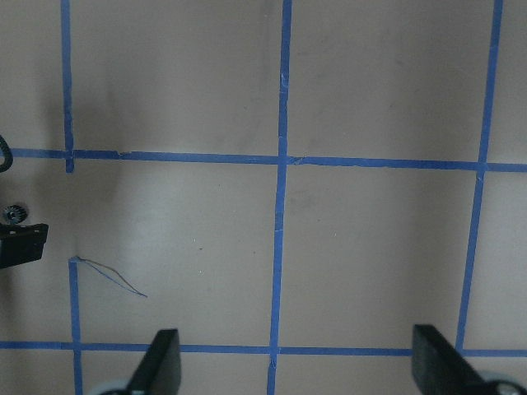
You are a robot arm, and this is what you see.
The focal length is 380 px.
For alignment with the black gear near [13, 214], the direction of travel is left.
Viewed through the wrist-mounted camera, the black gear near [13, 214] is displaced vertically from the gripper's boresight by 6 mm up.
